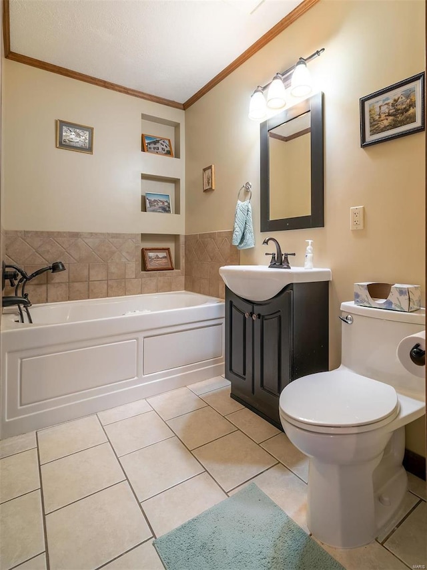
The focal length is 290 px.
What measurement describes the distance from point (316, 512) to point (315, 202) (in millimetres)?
1552

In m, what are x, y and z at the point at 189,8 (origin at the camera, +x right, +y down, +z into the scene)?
(-0.16, -1.78, 1.89)

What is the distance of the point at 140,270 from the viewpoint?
3016 millimetres

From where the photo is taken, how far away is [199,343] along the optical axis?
2352 millimetres

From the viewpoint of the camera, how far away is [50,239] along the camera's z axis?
2.54 m

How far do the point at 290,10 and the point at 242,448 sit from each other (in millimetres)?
2664

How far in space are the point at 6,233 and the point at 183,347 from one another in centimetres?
168

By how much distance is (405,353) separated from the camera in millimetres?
1051

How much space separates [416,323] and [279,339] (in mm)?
664

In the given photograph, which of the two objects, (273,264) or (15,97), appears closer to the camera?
(273,264)

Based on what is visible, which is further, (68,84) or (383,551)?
(68,84)

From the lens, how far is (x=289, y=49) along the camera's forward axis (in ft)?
6.48

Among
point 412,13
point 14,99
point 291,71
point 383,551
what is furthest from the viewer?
point 14,99

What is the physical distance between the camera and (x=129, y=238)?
2.93 meters

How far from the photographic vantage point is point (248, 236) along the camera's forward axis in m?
2.30

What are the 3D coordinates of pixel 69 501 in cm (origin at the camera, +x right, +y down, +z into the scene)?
(-60, 90, 123)

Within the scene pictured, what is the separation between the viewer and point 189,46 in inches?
88.0

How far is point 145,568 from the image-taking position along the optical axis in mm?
966

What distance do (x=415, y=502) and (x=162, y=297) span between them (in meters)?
2.37

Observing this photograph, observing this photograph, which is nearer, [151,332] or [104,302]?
[151,332]

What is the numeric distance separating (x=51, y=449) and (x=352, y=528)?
144 cm

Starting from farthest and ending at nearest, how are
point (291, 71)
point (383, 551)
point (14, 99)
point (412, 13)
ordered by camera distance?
point (14, 99)
point (291, 71)
point (412, 13)
point (383, 551)

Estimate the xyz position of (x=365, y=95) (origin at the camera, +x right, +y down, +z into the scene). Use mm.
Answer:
(804, -1004, 1558)
